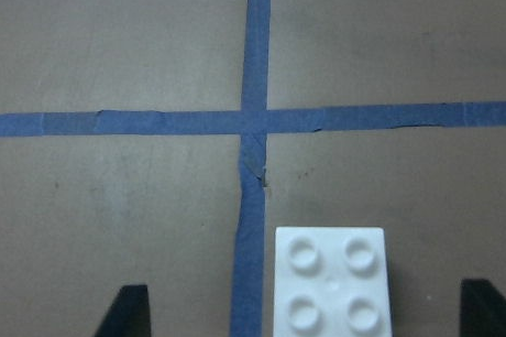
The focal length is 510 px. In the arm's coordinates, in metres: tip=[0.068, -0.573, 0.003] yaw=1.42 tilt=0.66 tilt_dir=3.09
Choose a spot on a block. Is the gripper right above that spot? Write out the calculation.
Block: pixel (331, 290)
Going straight down, the gripper lands at: (301, 295)
Error right in the picture ≈ 0.008 m
Error up in the picture ≈ -0.002 m
Picture right, in the arm's axes = (cos(yaw), sin(yaw)) = (cos(1.42), sin(1.42)) = (0.150, 0.989)
Picture up, in the arm's axes = (-sin(yaw), cos(yaw)) = (-0.989, 0.150)
Move = error right * picture right + error up * picture up = 0.008 * (0.150, 0.989) + (-0.002) * (-0.989, 0.150) = (0.003, 0.008) m
New position = tip + move = (0.068, -0.573) + (0.003, 0.008) = (0.071, -0.565) m
Length of the move = sqrt(0.003^2 + 0.008^2) = 0.009 m
Lined up (within 0.02 m)? 0.009 < 0.02, so yes
